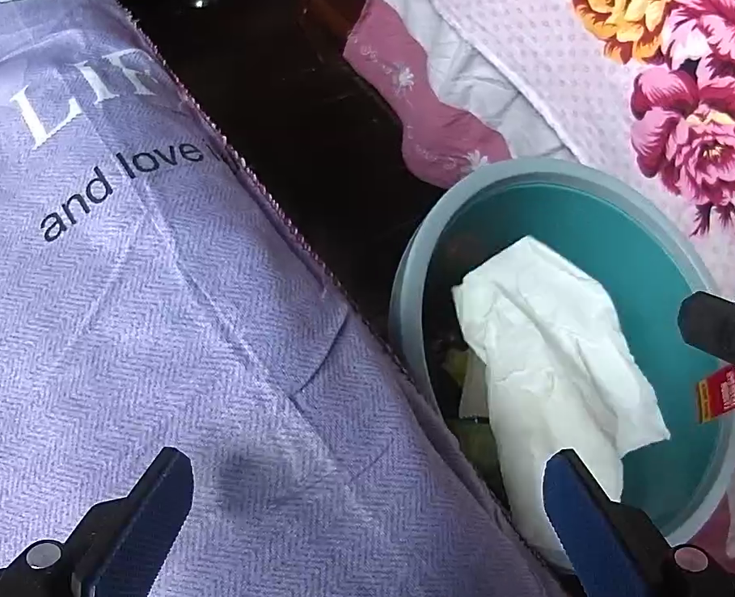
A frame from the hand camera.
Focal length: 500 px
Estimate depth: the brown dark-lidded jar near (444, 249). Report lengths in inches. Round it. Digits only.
not in view
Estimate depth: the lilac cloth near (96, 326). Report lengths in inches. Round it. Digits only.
5
